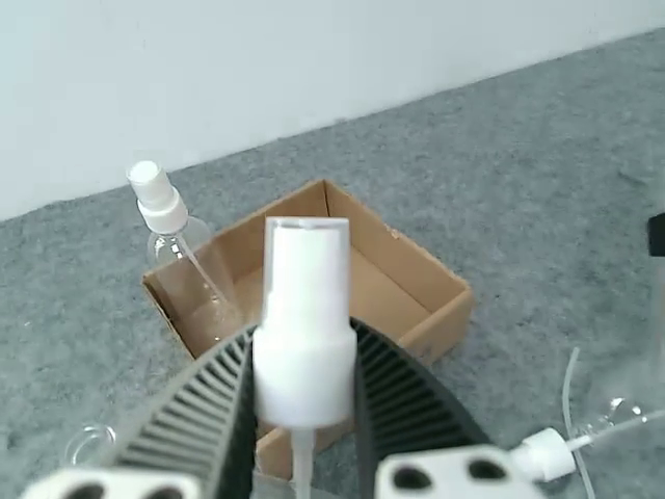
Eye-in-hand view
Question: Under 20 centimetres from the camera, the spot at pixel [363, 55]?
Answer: no

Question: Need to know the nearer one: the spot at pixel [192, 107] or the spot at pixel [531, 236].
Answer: the spot at pixel [531, 236]

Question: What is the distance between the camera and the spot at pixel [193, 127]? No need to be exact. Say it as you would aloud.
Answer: fifty-four centimetres

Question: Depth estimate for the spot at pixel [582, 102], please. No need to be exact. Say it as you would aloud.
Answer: fifty-five centimetres

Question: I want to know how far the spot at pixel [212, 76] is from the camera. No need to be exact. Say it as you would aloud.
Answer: fifty centimetres

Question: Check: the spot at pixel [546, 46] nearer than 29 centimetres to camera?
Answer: no

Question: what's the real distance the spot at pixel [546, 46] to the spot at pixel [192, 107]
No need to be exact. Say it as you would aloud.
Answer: forty-six centimetres

